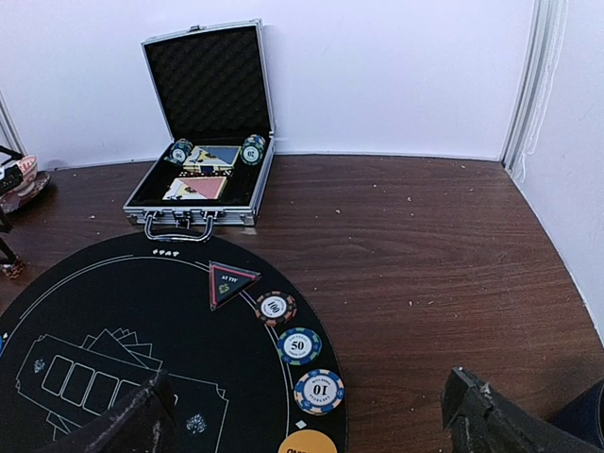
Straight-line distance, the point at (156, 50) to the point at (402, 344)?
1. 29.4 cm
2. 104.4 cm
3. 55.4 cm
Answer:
3
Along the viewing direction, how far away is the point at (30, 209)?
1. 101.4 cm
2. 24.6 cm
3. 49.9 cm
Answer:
3
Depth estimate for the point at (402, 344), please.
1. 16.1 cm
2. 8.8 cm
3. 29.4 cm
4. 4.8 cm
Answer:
3
